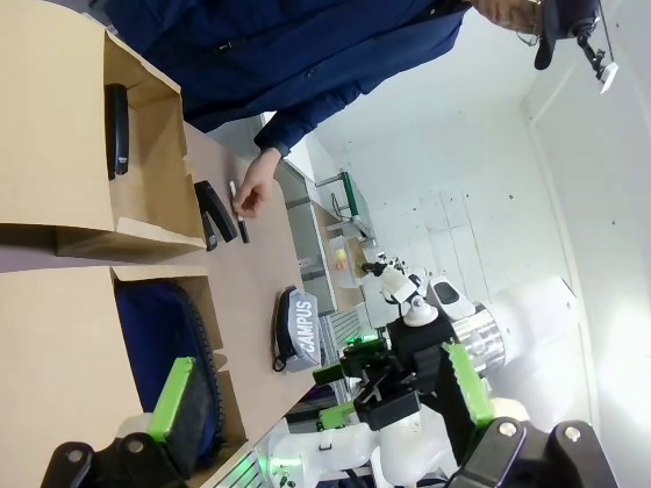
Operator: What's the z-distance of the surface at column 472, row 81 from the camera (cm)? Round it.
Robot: 321 cm.
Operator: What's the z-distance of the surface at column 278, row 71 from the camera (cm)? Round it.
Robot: 73 cm.
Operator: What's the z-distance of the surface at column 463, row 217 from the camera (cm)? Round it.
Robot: 363 cm.
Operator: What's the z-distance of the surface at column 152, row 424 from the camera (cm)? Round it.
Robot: 10 cm.
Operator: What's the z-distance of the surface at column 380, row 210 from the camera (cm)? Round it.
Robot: 385 cm.
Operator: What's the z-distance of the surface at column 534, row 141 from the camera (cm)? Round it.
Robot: 353 cm.
